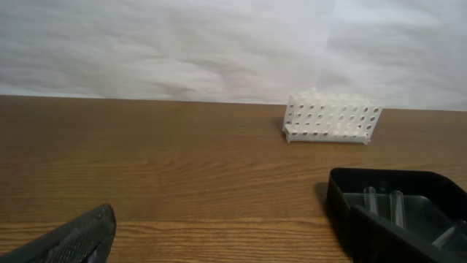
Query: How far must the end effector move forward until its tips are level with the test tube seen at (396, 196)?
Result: 22.9 cm
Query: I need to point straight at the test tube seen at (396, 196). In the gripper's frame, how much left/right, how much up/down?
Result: Right by 24.9 cm; down by 17.9 cm
